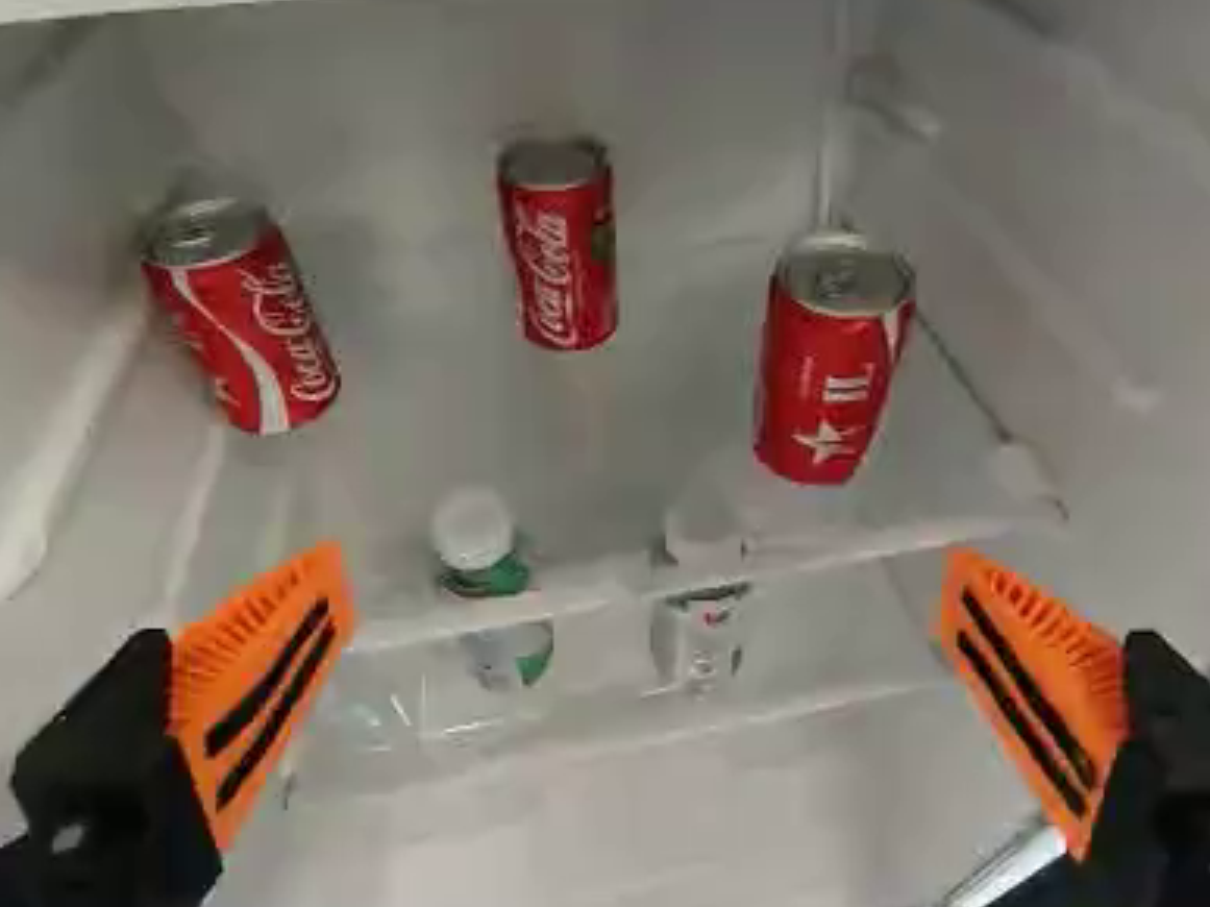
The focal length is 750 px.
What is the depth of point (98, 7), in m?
0.142
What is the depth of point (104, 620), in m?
0.278
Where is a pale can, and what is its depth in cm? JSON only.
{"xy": [558, 182], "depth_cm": 35.1}
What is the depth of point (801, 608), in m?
0.492
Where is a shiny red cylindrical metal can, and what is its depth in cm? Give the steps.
Location: (223, 276)
Endpoints: (188, 204), (298, 425)
Apparent size = √((298 - 188)² + (425 - 204)²) = 247 px
True size ≈ 11.2 cm
Distance = focal length × true size / apparent size = 750 × 11.2 / 247 = 34.0 cm
